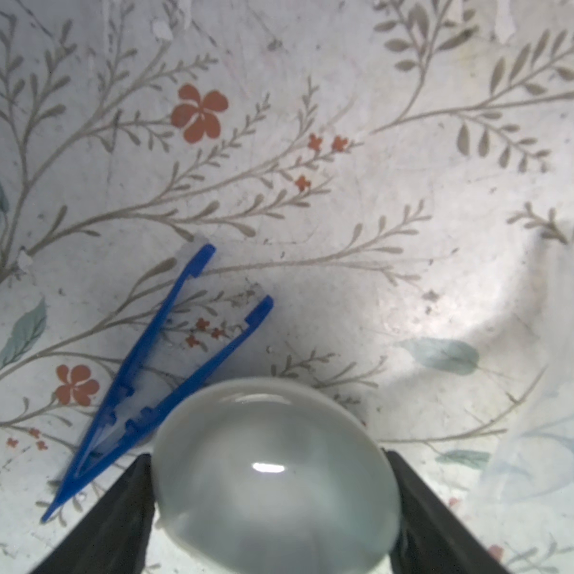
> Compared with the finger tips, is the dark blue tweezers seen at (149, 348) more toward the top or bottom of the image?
Top.
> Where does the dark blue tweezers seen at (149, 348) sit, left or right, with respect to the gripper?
Left.
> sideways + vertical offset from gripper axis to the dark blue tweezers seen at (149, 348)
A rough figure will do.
4 cm to the left; 3 cm up.
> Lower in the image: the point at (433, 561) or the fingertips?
The point at (433, 561).
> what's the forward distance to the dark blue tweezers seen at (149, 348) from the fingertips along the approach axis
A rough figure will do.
2 cm.
